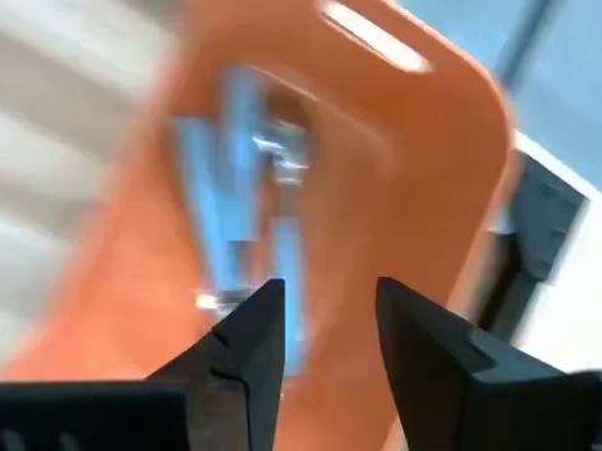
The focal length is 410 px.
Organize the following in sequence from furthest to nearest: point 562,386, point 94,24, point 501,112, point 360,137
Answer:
point 360,137, point 94,24, point 501,112, point 562,386

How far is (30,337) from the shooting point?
0.191 metres

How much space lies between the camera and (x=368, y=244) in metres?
0.229

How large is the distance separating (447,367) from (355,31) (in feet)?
0.458

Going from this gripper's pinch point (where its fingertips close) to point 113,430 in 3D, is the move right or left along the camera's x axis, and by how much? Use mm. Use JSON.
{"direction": "left", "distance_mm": 25}

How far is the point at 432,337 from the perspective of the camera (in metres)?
0.071

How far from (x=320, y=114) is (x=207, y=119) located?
2.34 inches

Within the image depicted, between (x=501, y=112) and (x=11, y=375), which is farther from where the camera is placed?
(x=11, y=375)

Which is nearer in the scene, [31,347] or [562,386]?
[562,386]

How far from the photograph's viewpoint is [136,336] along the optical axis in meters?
0.204

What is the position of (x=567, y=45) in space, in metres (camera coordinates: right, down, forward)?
(0.175, -0.118, 0.267)

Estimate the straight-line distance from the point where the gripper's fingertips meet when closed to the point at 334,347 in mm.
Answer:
114

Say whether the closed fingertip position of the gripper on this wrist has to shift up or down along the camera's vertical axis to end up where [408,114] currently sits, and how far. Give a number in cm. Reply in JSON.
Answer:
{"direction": "up", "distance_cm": 7.2}

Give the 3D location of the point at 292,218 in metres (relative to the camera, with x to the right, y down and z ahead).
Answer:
(-0.004, -0.004, 0.219)

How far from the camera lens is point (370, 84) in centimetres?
19.3

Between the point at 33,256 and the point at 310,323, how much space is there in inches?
5.59

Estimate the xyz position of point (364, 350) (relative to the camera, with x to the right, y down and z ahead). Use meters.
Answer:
(0.030, 0.058, 0.191)

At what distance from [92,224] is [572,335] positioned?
0.314 meters

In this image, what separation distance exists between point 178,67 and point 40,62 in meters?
0.061

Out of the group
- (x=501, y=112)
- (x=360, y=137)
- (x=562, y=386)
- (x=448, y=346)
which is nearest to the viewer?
(x=562, y=386)

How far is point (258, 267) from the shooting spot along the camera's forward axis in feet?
0.707

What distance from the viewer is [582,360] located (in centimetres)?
28.8

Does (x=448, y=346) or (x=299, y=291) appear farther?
(x=299, y=291)

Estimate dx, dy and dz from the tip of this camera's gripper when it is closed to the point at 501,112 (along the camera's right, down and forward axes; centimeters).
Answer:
(7.1, -6.4, 5.3)

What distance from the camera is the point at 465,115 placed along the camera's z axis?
0.172m

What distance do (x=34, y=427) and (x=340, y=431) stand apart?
0.166 m

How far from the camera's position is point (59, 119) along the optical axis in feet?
0.613
